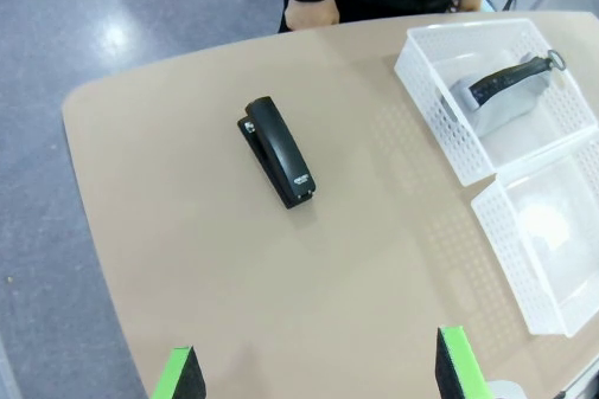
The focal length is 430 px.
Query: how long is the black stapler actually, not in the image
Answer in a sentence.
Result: At its longest, the black stapler measures roughly 120 mm.
